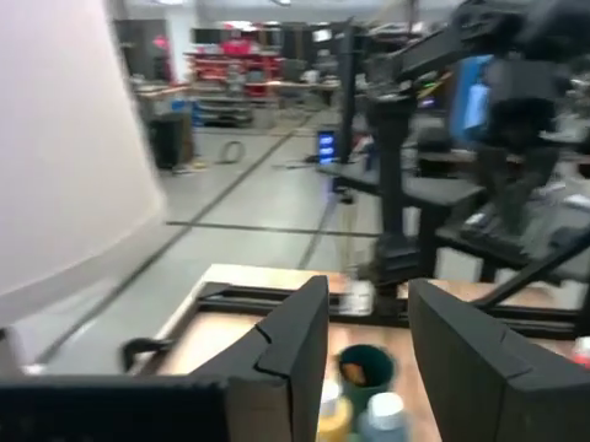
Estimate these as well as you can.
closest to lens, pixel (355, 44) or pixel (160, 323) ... Pixel (355, 44)
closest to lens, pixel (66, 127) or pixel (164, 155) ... Pixel (66, 127)
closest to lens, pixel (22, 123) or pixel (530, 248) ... Pixel (22, 123)
